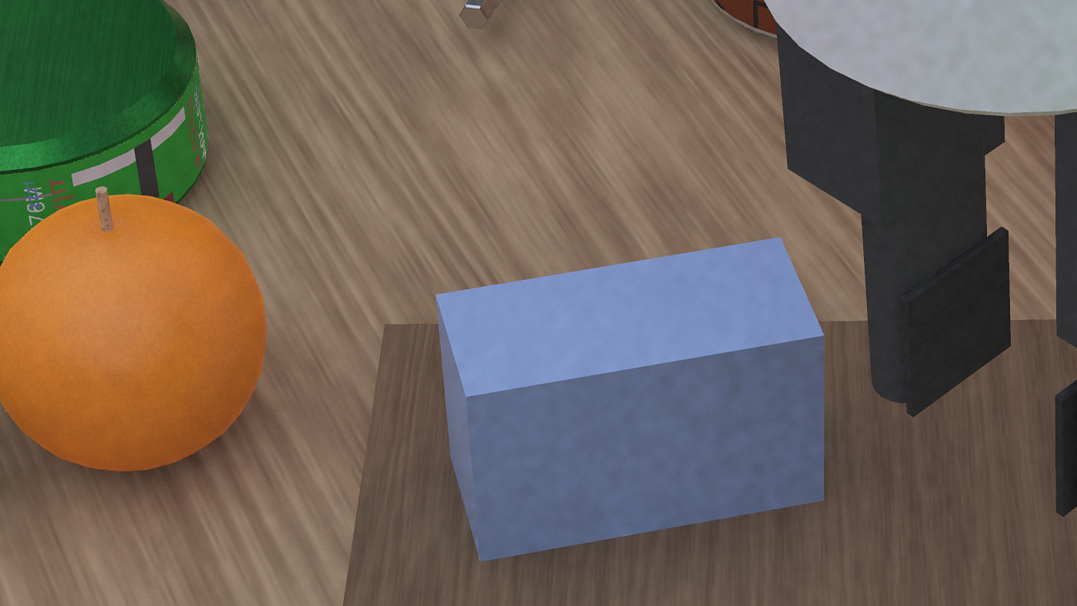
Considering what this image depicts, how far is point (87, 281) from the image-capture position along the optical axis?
2.197 ft

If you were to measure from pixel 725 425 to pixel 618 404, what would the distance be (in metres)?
0.025

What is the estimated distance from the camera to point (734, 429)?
66.5cm

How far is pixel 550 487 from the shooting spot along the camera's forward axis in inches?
26.16

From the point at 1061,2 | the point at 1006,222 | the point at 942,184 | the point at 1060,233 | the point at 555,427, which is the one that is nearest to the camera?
the point at 1061,2

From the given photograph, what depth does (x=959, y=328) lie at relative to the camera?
0.538 m

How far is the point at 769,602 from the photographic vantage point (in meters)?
0.659

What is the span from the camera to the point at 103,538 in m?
0.686

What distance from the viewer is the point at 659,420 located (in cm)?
66.0

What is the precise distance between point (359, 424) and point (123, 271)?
2.79 inches

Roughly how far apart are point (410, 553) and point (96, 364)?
0.077 metres

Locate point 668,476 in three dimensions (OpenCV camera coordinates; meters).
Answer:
(0.027, 0.036, 0.669)

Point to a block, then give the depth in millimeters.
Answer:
(633, 397), 655 millimeters

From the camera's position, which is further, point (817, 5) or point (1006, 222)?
point (1006, 222)

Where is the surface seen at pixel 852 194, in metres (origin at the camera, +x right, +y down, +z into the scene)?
(0.050, -0.017, 0.515)

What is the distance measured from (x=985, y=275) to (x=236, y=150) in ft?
0.995

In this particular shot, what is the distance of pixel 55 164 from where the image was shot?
74.3 cm

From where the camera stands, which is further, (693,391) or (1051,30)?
(693,391)
